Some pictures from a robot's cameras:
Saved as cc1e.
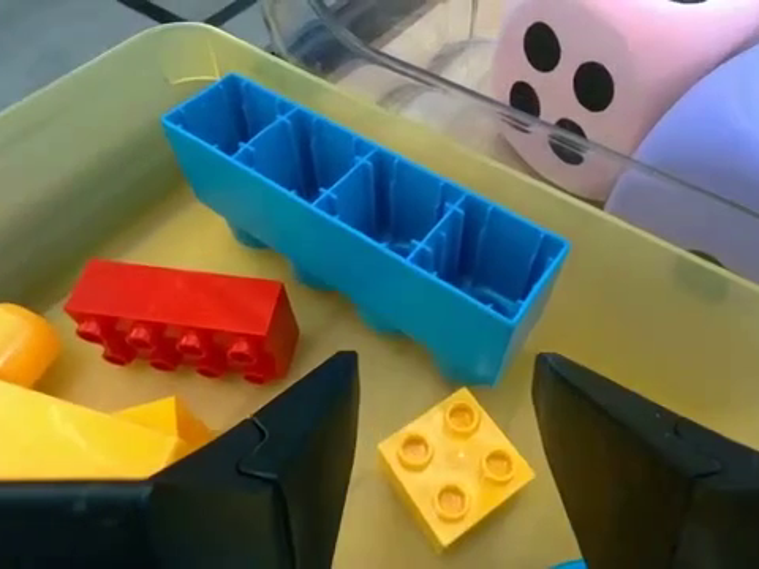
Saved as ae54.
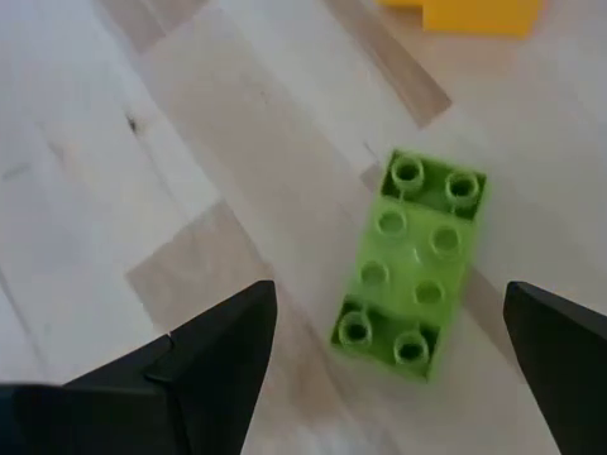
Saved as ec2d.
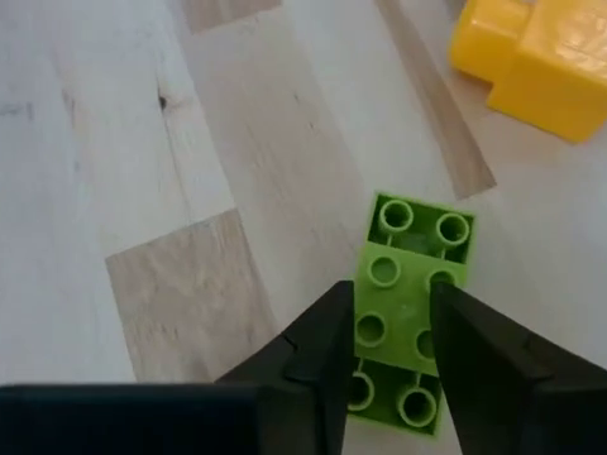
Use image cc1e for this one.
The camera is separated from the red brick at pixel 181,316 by 149mm.
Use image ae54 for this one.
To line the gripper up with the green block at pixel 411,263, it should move 6mm right and 5mm up.
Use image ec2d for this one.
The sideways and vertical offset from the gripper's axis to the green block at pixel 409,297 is 3mm right and 3mm up.
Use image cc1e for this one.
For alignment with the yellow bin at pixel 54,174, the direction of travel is left.
